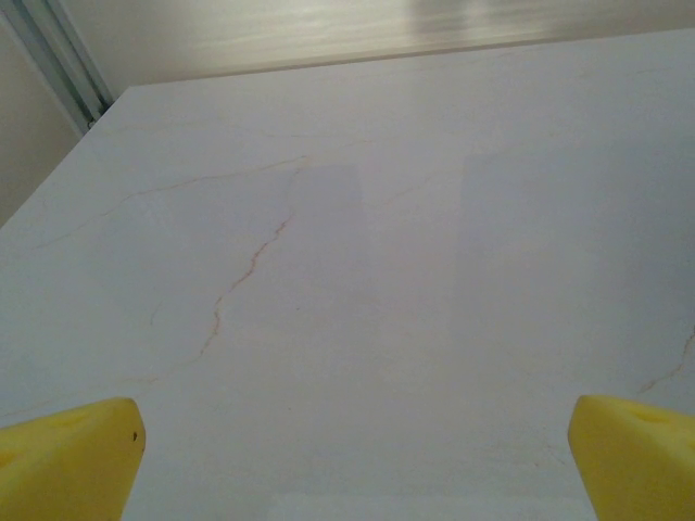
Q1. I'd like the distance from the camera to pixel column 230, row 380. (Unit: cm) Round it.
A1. 19

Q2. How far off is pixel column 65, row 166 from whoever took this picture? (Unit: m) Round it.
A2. 0.34

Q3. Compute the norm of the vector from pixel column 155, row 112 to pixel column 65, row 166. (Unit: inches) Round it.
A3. 4

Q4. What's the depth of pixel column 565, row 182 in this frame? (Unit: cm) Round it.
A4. 25

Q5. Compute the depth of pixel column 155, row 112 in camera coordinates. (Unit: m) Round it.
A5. 0.38

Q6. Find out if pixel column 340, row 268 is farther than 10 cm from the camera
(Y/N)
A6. Y

